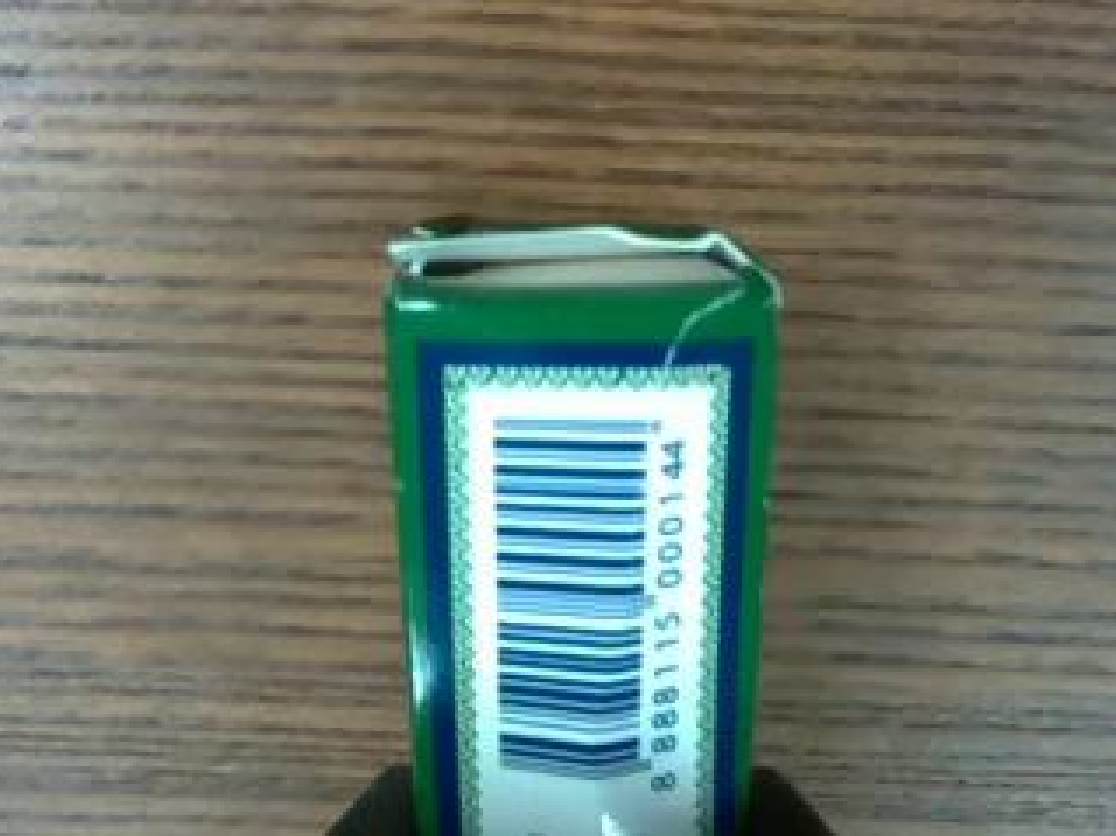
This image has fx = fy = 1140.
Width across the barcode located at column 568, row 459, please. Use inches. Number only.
0.4
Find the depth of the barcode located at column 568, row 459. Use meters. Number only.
0.077
